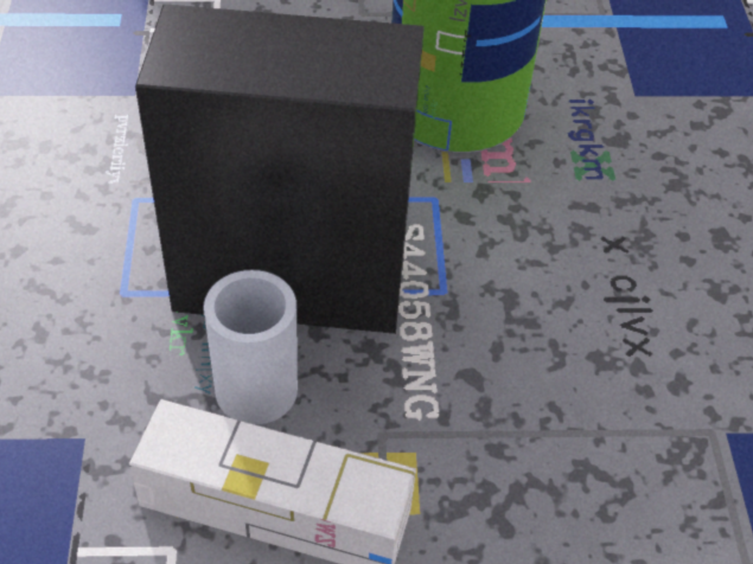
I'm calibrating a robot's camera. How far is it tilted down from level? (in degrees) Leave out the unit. 51
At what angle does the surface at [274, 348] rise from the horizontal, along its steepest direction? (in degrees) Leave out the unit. 90
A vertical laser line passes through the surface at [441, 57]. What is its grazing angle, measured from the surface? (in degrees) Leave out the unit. 0
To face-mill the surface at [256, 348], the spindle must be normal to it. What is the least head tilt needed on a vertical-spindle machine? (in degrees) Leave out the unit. 90
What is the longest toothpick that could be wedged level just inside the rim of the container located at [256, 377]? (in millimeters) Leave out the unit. 28
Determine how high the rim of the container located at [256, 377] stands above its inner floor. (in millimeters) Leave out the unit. 56
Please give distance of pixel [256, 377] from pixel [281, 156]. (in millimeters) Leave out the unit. 89
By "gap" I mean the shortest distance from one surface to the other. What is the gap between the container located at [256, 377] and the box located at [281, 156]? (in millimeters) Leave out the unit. 19
